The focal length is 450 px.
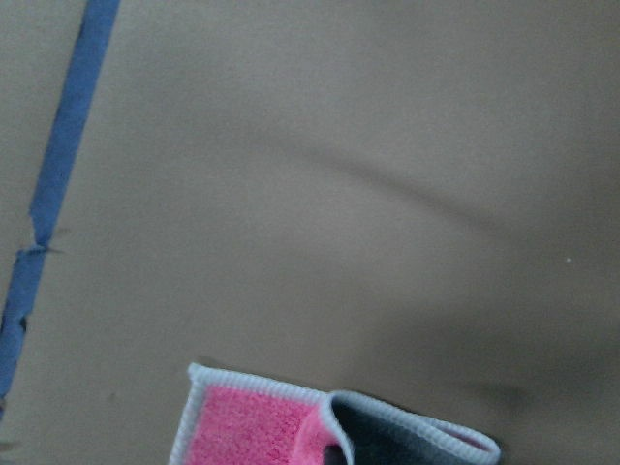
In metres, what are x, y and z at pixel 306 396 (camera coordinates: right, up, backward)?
(-0.002, -0.064, -0.173)

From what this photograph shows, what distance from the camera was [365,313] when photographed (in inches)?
6.66

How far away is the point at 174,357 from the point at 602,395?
16.9 cm

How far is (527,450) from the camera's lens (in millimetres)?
181

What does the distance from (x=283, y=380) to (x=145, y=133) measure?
4.11 inches

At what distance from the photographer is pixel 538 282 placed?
6.63 inches

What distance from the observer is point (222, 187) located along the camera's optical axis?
0.522 ft

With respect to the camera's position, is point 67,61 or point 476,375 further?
point 476,375

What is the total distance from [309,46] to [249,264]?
7.9 cm

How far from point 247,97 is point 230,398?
0.113 meters

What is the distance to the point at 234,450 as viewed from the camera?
0.577 ft

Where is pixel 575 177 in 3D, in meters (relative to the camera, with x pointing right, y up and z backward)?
(0.095, 0.019, -0.161)

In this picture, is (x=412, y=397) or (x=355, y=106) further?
(x=412, y=397)

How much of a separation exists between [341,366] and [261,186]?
0.076 m

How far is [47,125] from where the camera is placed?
15.4 cm

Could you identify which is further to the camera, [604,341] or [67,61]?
[604,341]

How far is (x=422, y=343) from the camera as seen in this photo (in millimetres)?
172

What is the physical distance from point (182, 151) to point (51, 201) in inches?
1.98

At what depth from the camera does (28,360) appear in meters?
0.170

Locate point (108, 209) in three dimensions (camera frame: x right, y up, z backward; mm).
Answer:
(-72, 8, -160)

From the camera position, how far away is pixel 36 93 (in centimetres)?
15.2
